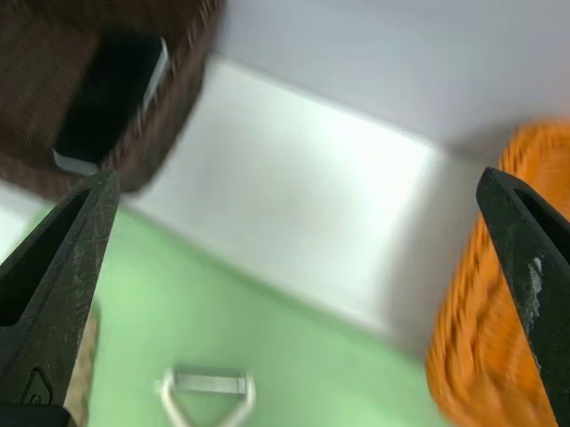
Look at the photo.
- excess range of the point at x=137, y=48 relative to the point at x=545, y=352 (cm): 28.4
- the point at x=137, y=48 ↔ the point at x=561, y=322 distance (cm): 36.9
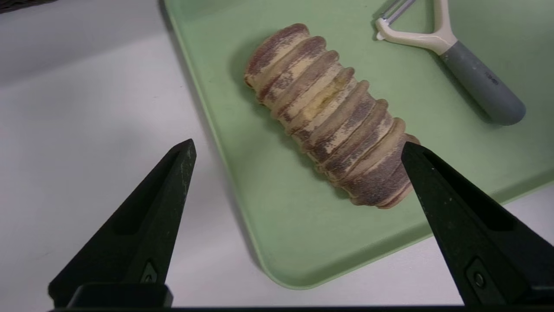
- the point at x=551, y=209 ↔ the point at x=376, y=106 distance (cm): 20.7
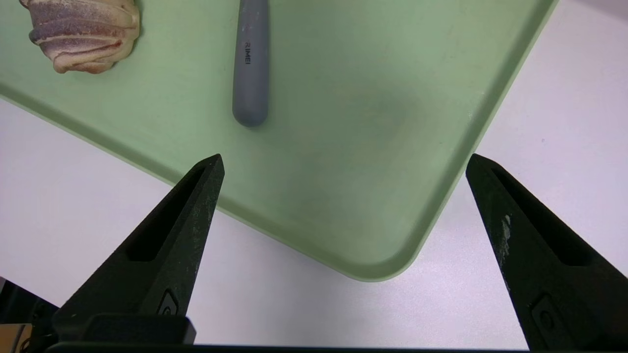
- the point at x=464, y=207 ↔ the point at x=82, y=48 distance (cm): 27.0
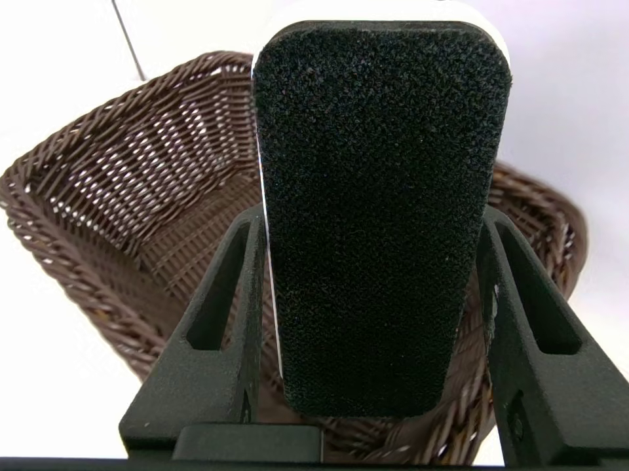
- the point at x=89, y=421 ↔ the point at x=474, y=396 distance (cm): 22.7
